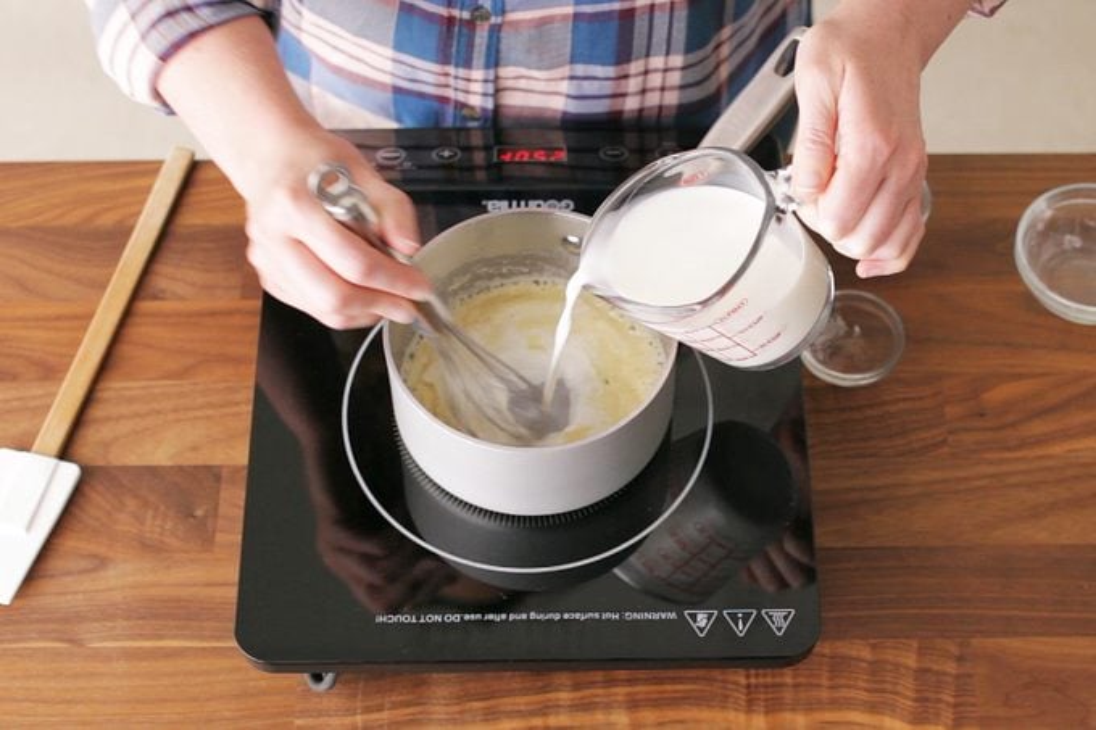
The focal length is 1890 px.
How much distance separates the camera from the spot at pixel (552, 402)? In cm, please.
About 100.6 cm

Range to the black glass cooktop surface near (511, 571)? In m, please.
About 0.980 m

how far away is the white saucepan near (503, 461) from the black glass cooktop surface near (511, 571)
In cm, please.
About 7.8 cm

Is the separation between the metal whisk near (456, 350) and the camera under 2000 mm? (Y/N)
Y

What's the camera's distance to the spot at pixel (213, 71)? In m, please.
About 0.998 m

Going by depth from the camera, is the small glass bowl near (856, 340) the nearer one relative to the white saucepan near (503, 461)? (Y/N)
N

